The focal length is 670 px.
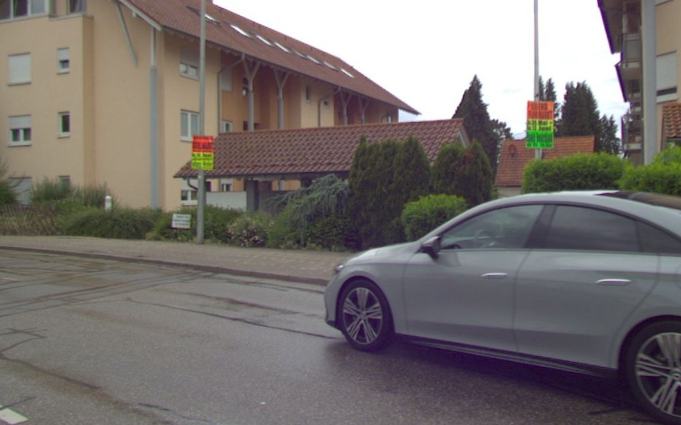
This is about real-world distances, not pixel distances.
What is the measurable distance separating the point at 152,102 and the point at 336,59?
30345mm

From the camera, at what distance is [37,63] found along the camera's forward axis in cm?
3032

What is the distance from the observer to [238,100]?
34514 millimetres

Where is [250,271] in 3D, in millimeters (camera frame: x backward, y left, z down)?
(-12152, 1617, 1022)

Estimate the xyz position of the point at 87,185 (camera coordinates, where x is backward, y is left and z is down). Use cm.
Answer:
(-2960, 1102, -117)

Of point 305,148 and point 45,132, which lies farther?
point 45,132

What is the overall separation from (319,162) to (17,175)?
18297 mm

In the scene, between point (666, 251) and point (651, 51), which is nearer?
point (666, 251)

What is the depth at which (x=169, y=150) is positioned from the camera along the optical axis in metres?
28.6

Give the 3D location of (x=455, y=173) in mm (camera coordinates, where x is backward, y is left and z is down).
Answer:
(-14469, -2513, -846)

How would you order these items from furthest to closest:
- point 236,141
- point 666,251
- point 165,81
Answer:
1. point 165,81
2. point 236,141
3. point 666,251

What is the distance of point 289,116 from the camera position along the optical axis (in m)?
39.3

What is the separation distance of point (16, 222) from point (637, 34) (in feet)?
73.9

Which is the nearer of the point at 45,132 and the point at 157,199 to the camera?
the point at 157,199

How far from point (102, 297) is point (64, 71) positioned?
32.2 feet

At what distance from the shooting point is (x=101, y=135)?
97.3 feet

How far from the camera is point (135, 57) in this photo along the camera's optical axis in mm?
28715

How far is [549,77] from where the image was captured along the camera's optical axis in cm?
7601

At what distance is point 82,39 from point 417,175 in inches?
799

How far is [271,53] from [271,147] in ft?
53.6

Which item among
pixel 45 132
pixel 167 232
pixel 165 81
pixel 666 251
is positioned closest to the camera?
pixel 666 251

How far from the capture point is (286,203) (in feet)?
61.6

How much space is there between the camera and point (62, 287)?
408 inches
